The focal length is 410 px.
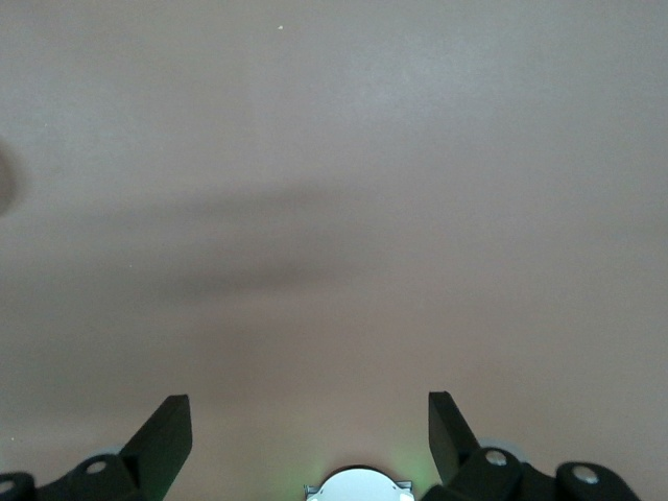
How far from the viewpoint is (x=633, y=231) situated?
0.559 metres

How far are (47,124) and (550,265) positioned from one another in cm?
72.6

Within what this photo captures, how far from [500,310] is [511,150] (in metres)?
0.233

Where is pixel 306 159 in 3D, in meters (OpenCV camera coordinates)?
(-0.041, -0.125, 0.545)

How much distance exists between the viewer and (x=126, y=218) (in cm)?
57.7

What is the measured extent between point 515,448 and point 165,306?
61.3cm

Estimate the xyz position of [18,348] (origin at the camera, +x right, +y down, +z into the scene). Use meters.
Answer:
(-0.511, 0.154, 0.642)

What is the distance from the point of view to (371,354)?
62.8cm

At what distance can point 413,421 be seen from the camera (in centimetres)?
66.3

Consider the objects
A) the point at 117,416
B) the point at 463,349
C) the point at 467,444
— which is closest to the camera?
the point at 467,444

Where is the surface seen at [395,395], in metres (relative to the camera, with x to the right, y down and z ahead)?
(0.094, 0.230, 0.648)

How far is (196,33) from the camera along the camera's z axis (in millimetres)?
503

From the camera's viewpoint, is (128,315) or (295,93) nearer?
(295,93)

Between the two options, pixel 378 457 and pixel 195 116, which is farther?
pixel 378 457

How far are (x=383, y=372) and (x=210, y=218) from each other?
0.352 metres

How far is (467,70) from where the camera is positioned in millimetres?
505

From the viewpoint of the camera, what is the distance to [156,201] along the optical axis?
569 mm

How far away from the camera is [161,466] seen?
0.124 meters

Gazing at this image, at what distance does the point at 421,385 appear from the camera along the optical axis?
2.105ft

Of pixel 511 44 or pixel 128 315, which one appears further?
pixel 128 315

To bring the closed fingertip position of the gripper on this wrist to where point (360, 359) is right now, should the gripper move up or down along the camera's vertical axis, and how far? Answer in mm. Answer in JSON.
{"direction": "down", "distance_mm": 108}

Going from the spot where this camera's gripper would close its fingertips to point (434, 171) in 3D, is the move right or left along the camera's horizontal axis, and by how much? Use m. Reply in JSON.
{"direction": "right", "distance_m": 0.143}

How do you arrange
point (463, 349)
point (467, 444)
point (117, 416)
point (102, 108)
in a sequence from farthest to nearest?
1. point (117, 416)
2. point (463, 349)
3. point (102, 108)
4. point (467, 444)

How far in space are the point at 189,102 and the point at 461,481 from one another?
0.548 metres

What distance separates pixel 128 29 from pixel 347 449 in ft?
2.294

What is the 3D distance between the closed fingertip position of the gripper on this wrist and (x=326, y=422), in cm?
55.1

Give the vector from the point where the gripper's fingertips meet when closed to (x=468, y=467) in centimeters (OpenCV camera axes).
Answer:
(4.4, -0.5, -6.2)
